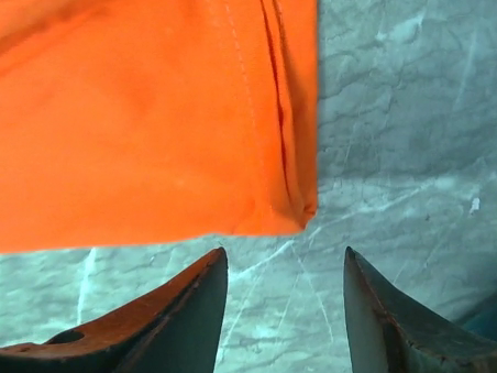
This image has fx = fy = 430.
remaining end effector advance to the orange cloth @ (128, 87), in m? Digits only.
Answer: 0.051
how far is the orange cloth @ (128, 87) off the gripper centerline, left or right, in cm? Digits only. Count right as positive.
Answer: -5.7
